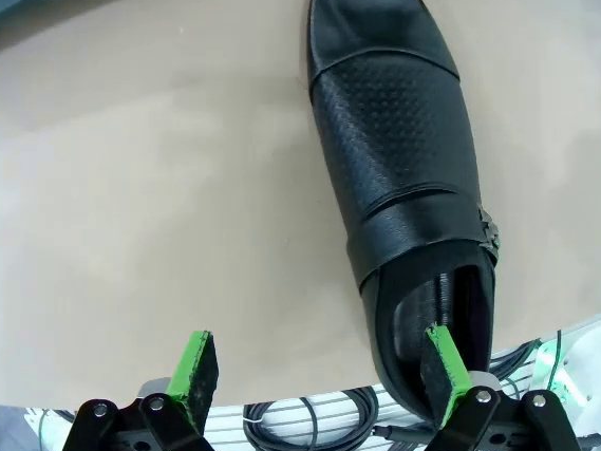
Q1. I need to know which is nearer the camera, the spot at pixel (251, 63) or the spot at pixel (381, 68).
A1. the spot at pixel (381, 68)

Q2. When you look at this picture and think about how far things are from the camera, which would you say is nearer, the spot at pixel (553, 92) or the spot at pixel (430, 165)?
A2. the spot at pixel (430, 165)

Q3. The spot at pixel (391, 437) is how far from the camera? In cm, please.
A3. about 46.3 cm

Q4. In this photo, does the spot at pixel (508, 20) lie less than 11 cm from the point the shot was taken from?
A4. no

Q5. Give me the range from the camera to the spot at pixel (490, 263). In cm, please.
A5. about 16.5 cm

